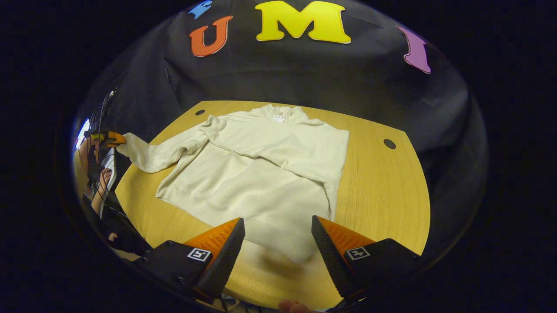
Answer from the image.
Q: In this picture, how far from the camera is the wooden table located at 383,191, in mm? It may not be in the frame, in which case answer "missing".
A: I'd say 281mm.
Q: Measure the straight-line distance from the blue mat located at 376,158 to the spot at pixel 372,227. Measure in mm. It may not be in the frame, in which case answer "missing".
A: missing
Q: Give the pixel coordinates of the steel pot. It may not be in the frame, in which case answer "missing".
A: missing
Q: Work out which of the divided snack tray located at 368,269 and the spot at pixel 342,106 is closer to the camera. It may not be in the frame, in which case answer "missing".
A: missing
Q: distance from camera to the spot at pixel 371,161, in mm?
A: Roughly 351mm from the viewpoint.
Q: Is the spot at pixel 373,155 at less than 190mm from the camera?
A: No.
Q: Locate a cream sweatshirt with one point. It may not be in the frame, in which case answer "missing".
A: 261,174
